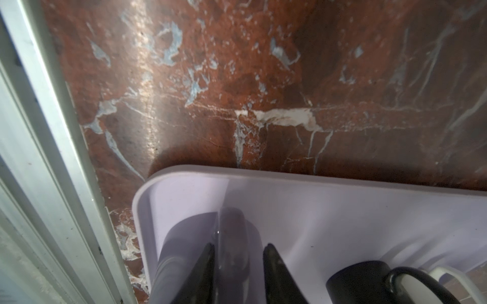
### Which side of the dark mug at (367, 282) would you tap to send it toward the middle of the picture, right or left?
Right.

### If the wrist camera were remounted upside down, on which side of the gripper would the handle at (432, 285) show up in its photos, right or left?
Left.

